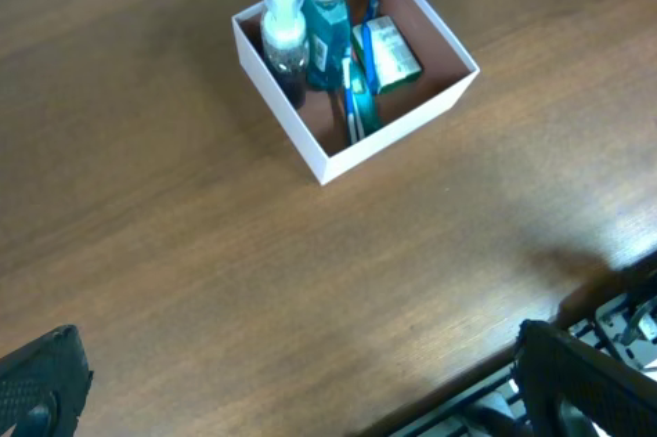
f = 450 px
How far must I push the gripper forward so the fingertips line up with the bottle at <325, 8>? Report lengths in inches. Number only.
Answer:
15.4
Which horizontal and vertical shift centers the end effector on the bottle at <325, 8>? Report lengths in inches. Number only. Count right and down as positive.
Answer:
(0.7, -1.5)
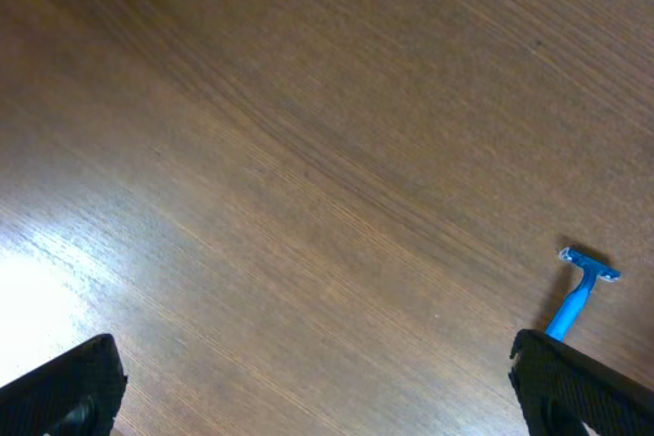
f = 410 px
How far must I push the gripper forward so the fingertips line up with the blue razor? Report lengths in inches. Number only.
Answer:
7.3
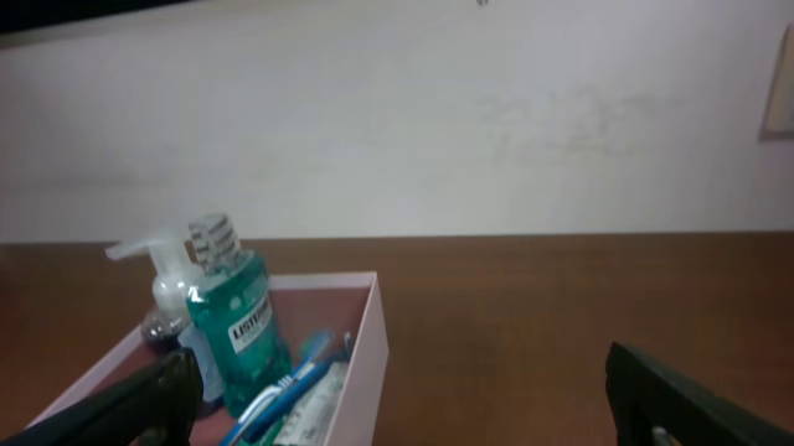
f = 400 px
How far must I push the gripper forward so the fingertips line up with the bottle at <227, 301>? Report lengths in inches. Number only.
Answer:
7.2
